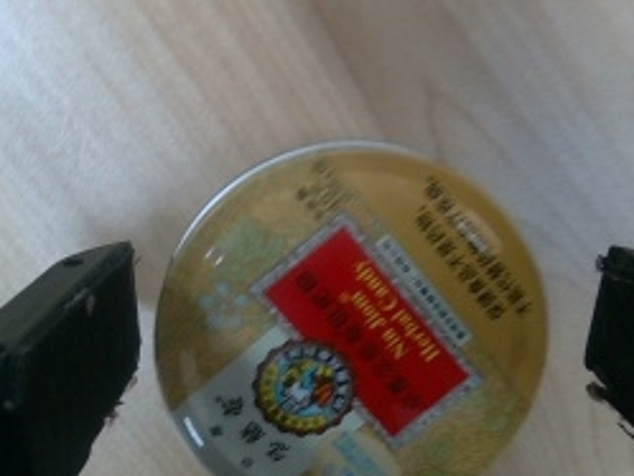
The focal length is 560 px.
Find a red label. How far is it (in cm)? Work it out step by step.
Location: (337, 296)
Endpoints: (304, 260), (429, 407)
Apparent span = √((429 − 304)² + (407 − 260)²) = 193 px
Real span ≈ 3.6 cm
Depth = focal length × real span ÷ apparent span = 560 × 3.6 ÷ 193 = 10.4 cm
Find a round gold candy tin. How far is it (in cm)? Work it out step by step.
Location: (350, 334)
Endpoints: (185, 240), (514, 429)
Apparent span = √((514 − 185)² + (429 − 240)²) = 379 px
Real span ≈ 7.0 cm
Depth = focal length × real span ÷ apparent span = 560 × 7.0 ÷ 379 = 10.3 cm
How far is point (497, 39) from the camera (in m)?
0.113
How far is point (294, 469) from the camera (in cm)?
10.2
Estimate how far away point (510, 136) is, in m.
0.117
